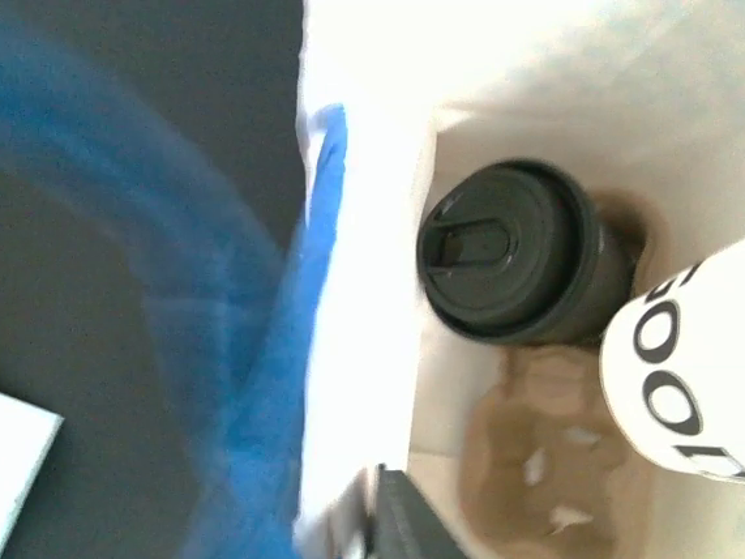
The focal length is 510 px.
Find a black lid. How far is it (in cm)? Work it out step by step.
Position in the image: (499, 240)
Edge pixels: (428, 295), (564, 206)
Span in pixels = sqrt((564 - 428)^2 + (295 - 206)^2) = 163 px
Actual span ≈ 7.0 cm
Distance = focal length * actual span / span in pixels = 510 * 7.0 / 163 = 21.9 cm
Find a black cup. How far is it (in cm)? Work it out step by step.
Position in the image: (518, 260)
Edge pixels: (525, 159), (525, 344)
Span in pixels = 344 - 159 = 185 px
Actual span ≈ 8.2 cm
Distance = focal length * actual span / span in pixels = 510 * 8.2 / 185 = 22.6 cm
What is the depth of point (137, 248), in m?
0.346
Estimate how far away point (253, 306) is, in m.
0.340
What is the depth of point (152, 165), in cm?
35.0
